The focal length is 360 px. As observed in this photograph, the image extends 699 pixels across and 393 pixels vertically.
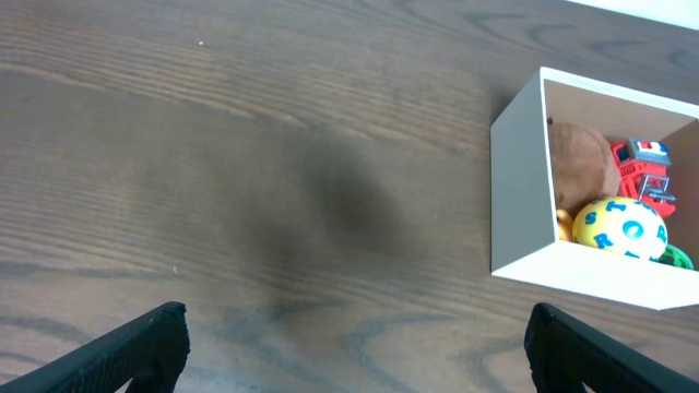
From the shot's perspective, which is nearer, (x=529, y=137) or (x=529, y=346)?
(x=529, y=346)

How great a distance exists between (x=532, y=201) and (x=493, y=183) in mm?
86

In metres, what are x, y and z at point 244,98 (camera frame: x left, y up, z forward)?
(0.122, 0.111, 0.398)

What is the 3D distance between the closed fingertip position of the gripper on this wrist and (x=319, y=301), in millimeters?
232

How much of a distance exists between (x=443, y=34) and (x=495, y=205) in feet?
0.876

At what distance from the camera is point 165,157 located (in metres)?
0.353

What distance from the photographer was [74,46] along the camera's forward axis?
0.394 m

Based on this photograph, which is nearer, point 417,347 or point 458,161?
point 417,347

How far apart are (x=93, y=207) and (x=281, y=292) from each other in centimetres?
18.9

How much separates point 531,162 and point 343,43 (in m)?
0.279

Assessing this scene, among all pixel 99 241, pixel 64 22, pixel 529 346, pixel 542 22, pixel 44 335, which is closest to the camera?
pixel 529 346

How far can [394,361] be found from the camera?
1.004 ft

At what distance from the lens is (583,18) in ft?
1.847

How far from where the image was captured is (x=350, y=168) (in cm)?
38.0

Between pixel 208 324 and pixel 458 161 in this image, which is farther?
pixel 458 161

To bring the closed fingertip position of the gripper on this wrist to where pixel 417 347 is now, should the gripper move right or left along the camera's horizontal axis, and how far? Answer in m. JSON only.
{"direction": "right", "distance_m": 0.059}

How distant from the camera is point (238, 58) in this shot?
1.383ft

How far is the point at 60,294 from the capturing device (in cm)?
28.8

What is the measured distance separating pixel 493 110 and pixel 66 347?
1.617 ft

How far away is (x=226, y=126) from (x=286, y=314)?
0.680 ft

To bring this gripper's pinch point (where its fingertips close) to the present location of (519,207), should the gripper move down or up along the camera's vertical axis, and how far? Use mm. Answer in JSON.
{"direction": "up", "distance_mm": 24}

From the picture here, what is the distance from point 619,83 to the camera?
0.511 metres

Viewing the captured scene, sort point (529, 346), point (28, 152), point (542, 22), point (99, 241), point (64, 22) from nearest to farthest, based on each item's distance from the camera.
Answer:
1. point (529, 346)
2. point (99, 241)
3. point (28, 152)
4. point (64, 22)
5. point (542, 22)

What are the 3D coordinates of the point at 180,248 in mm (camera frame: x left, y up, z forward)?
(155, -46, 318)

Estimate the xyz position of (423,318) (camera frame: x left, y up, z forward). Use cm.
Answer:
(-6.5, -11.1, 32.6)

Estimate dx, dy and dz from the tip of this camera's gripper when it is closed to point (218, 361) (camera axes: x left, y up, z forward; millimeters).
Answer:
(107, -100, 190)

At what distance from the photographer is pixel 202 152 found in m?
0.362
